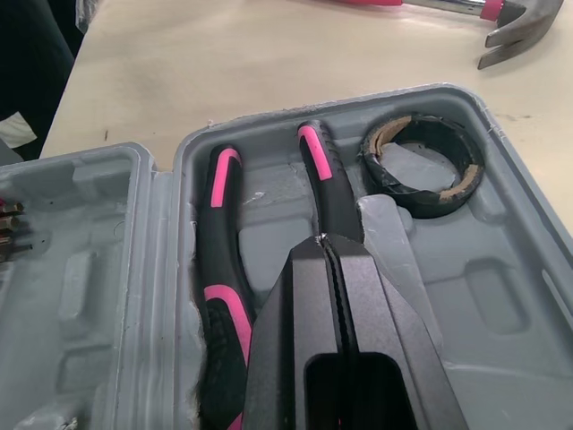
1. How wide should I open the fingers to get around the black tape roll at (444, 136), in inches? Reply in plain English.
Around 1.7 inches across.
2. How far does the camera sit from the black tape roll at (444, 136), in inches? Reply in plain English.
The depth is 5.4 inches.
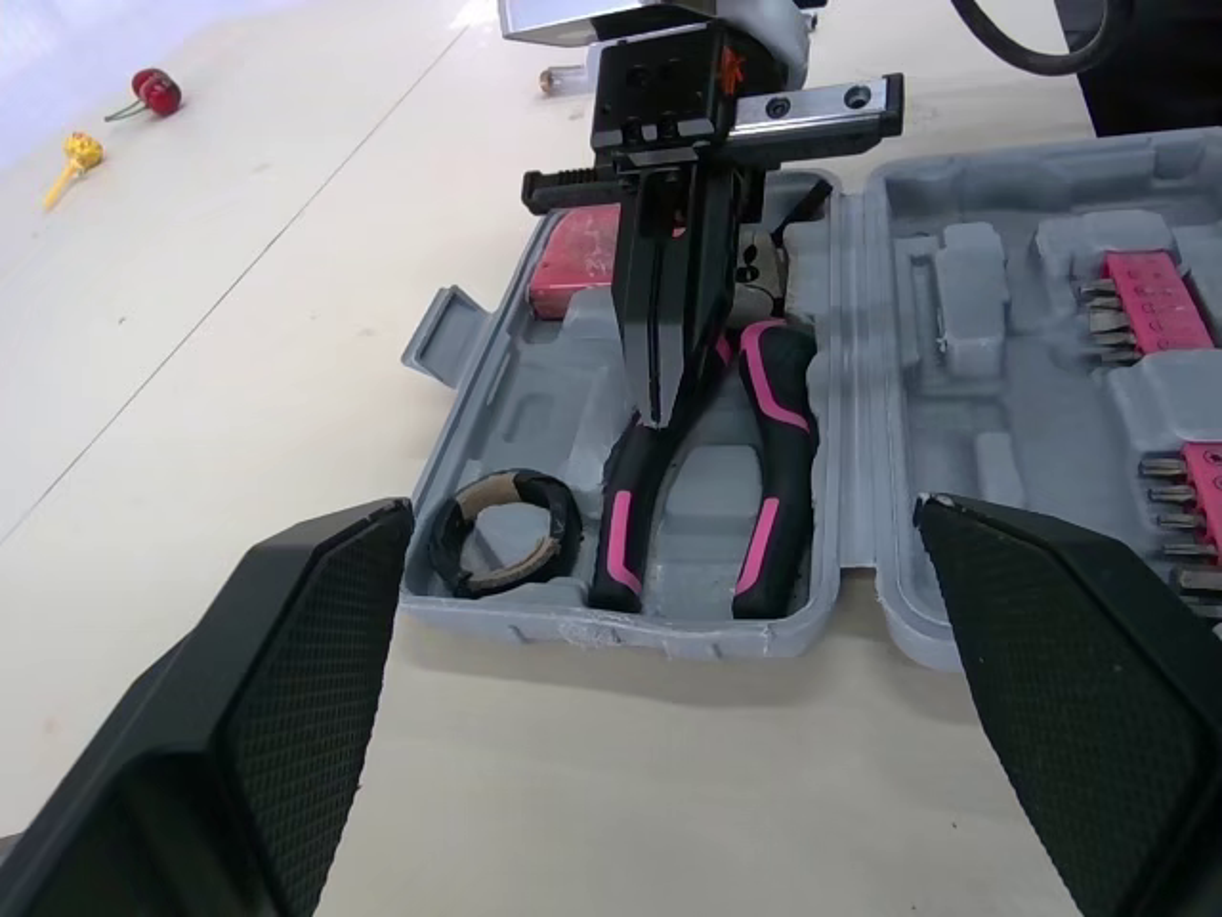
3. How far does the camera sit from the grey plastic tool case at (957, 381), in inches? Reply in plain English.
The depth is 8.4 inches.
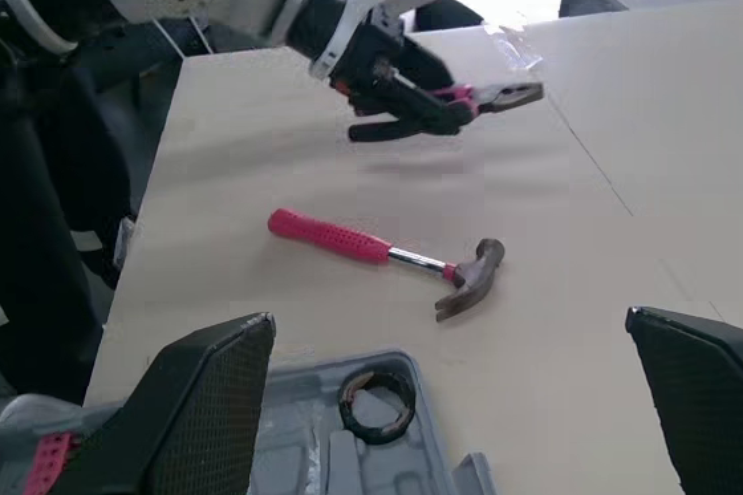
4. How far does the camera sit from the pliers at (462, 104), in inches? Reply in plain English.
The depth is 15.9 inches.
